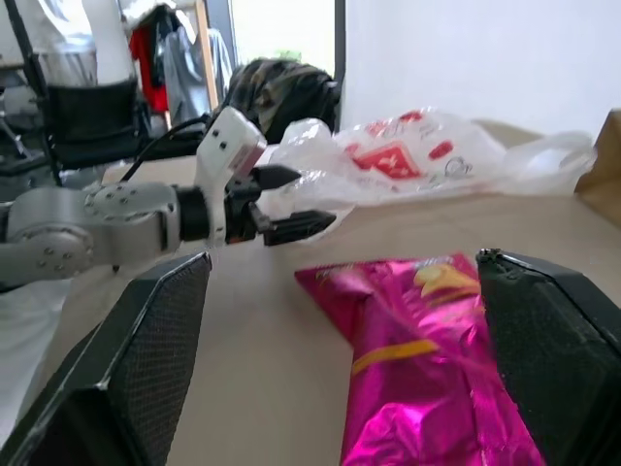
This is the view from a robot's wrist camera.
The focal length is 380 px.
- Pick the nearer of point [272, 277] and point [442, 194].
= point [272, 277]
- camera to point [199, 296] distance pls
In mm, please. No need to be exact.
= 93
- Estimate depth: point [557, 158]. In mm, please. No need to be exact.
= 446
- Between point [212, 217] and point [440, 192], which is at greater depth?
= point [440, 192]
